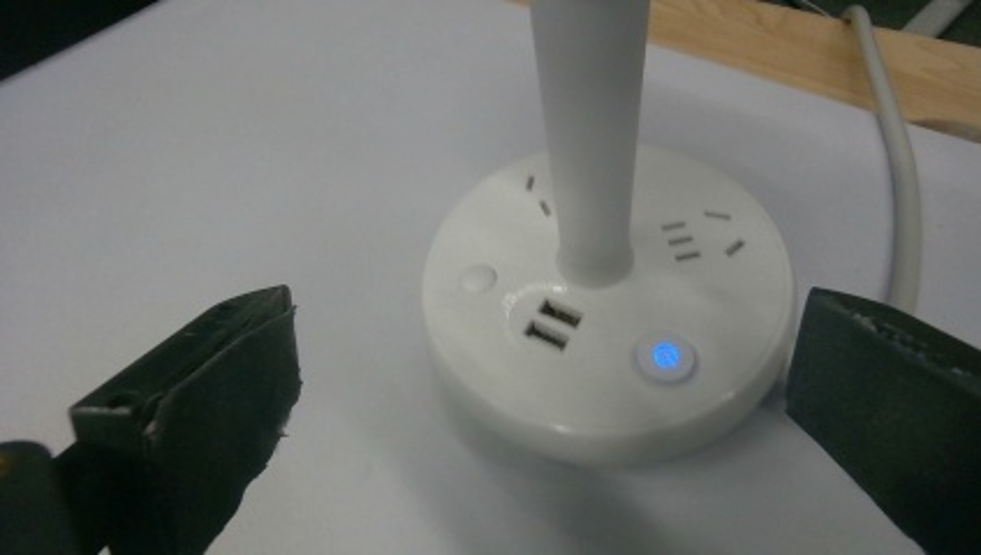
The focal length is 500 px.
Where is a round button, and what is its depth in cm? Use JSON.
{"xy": [665, 352], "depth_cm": 13.7}
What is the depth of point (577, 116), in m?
0.108
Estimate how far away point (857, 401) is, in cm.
7.4
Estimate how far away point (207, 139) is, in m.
0.297
